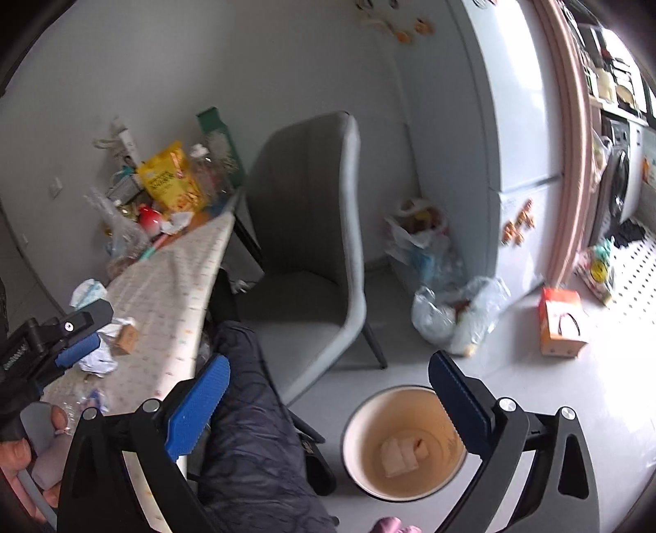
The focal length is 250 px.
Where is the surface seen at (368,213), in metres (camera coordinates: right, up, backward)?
(0.190, 0.318, -1.153)

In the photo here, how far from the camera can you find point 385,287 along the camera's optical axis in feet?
4.14

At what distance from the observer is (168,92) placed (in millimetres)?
666

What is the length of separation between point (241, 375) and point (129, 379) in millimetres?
246

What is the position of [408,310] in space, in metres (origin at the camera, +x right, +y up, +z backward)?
(0.368, -0.136, -1.108)

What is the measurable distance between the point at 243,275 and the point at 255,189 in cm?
63.2

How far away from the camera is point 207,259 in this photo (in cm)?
44.1

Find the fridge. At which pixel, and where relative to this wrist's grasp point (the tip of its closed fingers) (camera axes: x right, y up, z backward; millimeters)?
[509, 123], offset (497, 470, -325)

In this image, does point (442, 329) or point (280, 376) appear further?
point (442, 329)

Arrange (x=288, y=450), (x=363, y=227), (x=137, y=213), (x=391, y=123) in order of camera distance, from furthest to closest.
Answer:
(x=363, y=227) → (x=391, y=123) → (x=137, y=213) → (x=288, y=450)

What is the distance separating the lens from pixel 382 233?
4.016 feet

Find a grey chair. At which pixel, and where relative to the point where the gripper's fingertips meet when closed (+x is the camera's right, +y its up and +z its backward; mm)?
[312, 246], offset (-49, 140, -623)

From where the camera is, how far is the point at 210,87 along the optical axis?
0.70 meters

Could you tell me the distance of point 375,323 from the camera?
1.11 meters

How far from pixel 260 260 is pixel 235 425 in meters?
0.82

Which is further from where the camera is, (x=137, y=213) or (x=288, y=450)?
(x=137, y=213)

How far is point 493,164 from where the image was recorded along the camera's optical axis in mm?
553

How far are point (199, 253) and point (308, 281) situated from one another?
14.78 inches

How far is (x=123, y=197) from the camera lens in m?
0.76
